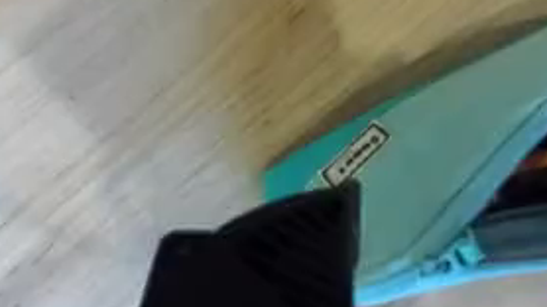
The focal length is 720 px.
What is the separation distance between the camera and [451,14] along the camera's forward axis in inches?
13.07

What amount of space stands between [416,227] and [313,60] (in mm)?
104

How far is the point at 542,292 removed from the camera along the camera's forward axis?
376 mm

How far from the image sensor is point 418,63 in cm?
33.5

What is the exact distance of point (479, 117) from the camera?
10.41 inches

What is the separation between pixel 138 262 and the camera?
33.6 cm

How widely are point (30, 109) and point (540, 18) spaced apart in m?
0.24

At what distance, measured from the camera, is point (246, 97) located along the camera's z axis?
32.6 centimetres

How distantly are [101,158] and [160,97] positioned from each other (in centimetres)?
3.7

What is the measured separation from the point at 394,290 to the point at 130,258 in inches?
5.25

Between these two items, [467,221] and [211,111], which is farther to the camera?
[211,111]

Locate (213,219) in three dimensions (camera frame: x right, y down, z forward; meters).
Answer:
(-0.027, 0.030, 0.336)

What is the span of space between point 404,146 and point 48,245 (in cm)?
16.1

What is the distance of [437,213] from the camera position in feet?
0.83

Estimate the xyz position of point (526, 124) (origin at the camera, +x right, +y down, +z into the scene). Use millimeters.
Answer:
(89, -10, 243)

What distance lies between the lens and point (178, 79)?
0.32 metres

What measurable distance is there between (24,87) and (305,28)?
120mm

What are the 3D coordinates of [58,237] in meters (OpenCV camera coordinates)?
(-0.093, 0.037, 0.327)

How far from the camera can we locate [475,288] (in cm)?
36.8

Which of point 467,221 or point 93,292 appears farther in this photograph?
point 93,292
